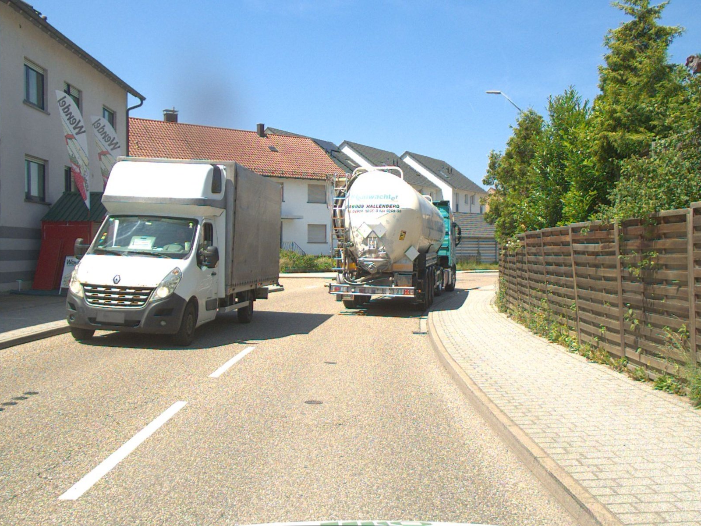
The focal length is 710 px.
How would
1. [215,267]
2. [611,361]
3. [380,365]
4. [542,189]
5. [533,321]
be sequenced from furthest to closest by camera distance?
[542,189] > [533,321] > [215,267] > [380,365] > [611,361]

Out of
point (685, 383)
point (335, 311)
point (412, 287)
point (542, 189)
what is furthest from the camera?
point (335, 311)

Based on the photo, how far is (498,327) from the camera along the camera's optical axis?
47.3 feet

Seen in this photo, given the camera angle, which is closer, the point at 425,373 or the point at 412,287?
the point at 425,373

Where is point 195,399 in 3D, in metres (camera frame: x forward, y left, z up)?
(7.53, 1.66, -1.39)

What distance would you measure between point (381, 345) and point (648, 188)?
6.03 m

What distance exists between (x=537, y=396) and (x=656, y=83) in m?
7.15

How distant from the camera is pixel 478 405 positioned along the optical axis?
7628 mm

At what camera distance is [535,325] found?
526 inches

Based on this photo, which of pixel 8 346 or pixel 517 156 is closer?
pixel 8 346

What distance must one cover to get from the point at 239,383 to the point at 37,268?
50.3 feet

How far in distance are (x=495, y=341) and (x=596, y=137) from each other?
151 inches

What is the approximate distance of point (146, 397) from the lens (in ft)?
25.1

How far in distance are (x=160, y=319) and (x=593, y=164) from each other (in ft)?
26.8

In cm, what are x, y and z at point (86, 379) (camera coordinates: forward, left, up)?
(844, 317, -134)

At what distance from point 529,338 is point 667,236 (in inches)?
195

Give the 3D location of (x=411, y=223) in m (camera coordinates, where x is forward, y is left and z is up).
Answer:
(18.76, -1.61, 0.99)

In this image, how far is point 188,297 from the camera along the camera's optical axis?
38.2 ft

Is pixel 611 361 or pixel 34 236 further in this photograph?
pixel 34 236

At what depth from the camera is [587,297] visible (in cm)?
1040

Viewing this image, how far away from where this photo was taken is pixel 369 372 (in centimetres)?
960

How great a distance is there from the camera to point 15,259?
20141 millimetres

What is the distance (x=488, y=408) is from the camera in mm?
7212
